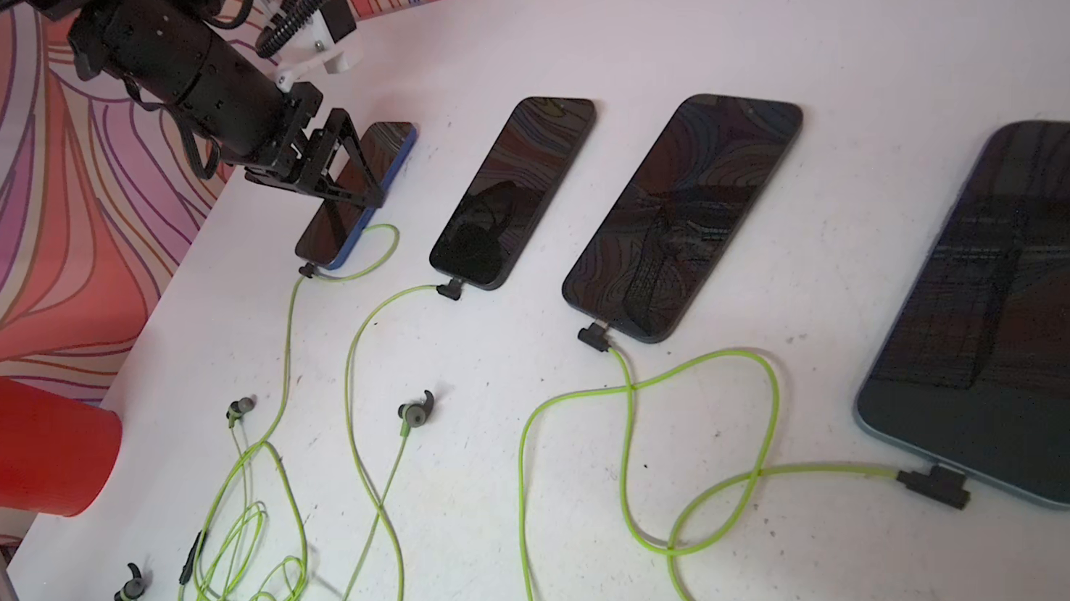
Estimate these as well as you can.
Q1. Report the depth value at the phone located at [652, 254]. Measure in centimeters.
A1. Roughly 28.4 cm.

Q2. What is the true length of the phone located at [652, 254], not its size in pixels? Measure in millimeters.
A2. It's 155 mm long.

